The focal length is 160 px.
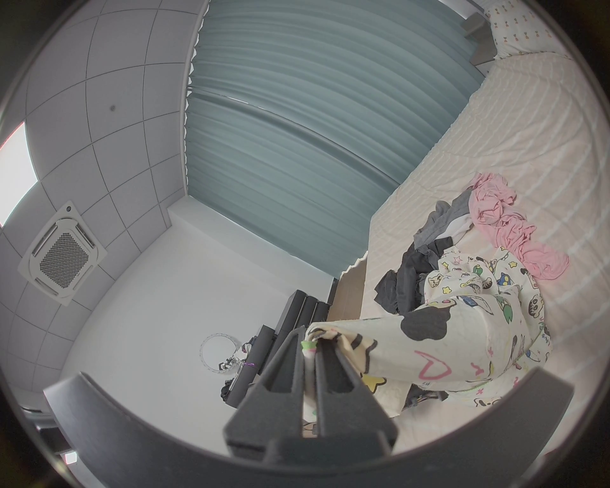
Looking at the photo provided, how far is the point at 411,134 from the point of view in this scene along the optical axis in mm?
1013

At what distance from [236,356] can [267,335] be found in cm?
45.8

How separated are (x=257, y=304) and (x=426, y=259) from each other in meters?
2.207

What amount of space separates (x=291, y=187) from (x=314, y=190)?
25.7cm

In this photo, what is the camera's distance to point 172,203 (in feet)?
7.110

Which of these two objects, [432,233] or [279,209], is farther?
[279,209]

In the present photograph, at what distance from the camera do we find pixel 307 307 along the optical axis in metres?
2.143

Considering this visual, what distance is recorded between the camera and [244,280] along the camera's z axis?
7.720 feet

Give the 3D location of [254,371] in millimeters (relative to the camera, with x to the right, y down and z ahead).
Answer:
(-531, 1359, 1444)

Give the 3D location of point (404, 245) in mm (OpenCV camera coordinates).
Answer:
(501, 5, 746)

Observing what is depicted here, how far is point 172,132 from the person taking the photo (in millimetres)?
1462

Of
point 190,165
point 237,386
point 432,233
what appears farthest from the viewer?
point 190,165

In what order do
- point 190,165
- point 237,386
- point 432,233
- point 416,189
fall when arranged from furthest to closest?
point 190,165, point 237,386, point 416,189, point 432,233

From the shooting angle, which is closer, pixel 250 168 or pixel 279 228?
pixel 250 168

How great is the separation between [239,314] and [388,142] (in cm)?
255.8

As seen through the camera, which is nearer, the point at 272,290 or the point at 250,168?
the point at 250,168

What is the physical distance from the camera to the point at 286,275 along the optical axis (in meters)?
2.298

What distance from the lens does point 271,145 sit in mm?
1480

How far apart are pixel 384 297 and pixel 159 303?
102.30 inches

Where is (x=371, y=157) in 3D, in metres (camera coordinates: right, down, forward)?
(0.581, -0.751, 1.264)

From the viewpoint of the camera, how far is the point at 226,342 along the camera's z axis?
178.2 centimetres

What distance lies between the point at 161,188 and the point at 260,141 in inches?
64.72

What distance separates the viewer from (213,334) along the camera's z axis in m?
1.782
